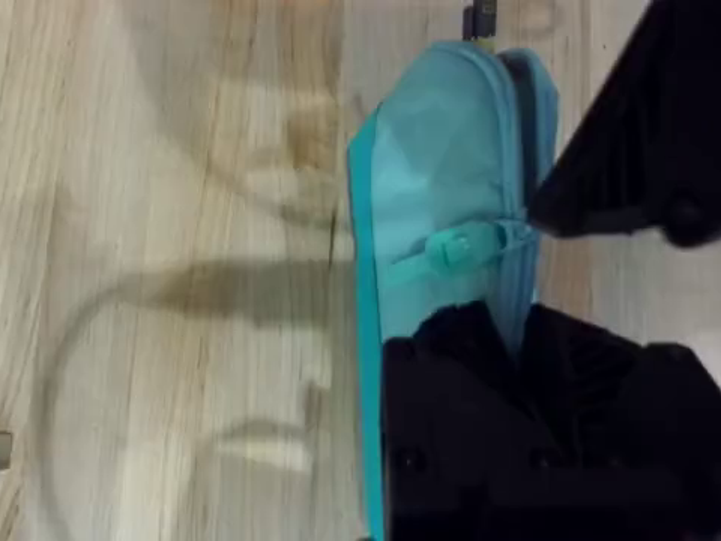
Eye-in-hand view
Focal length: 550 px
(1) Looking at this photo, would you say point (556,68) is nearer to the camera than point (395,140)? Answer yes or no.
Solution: no
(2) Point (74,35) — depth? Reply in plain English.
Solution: Point (74,35) is at a depth of 11.2 in.
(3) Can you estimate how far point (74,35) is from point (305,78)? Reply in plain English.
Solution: The 3D distance between point (305,78) and point (74,35) comes to 4.7 in.
